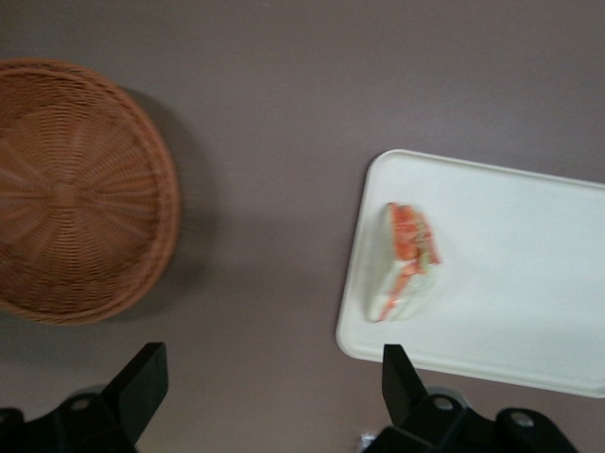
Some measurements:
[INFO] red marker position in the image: not in frame
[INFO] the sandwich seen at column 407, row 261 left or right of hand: right
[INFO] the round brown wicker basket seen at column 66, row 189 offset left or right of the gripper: left 27.2 cm
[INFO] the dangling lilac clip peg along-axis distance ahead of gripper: dangling lilac clip peg not visible
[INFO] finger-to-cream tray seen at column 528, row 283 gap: 41.3 cm
